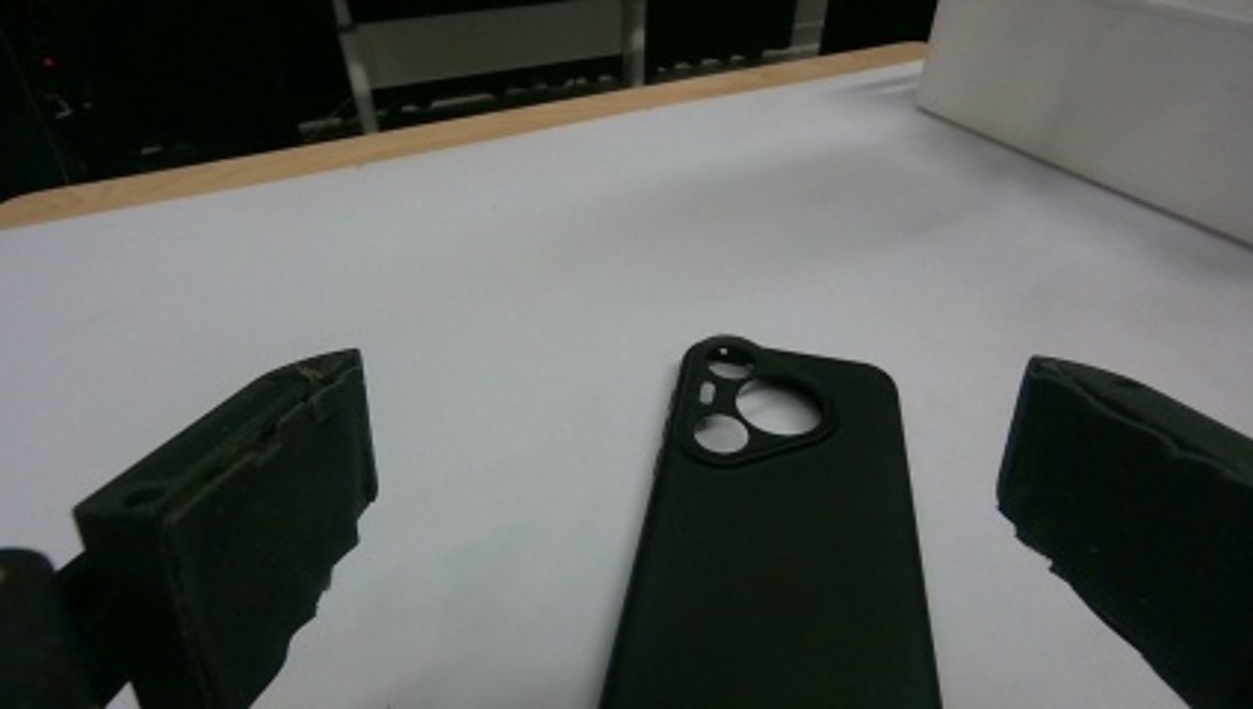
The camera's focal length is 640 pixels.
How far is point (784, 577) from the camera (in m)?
0.168
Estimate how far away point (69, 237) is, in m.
0.310
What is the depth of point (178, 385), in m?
0.234
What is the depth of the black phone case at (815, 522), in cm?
18.3
